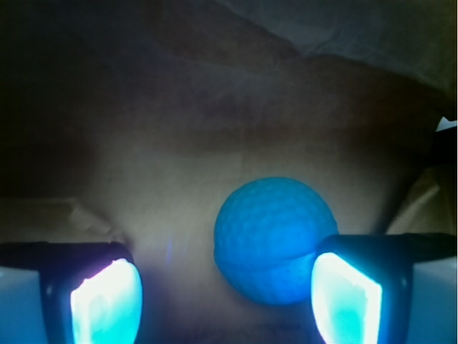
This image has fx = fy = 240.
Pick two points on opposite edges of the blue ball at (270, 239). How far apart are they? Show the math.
Physical span ~ 4.0 cm
Endpoints: (245, 295), (297, 181)
Span in the image = sqrt((297 - 245)**2 + (295 - 181)**2) = 125 px
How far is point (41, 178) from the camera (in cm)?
9.0
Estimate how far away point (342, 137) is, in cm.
10.2
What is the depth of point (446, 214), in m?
0.10
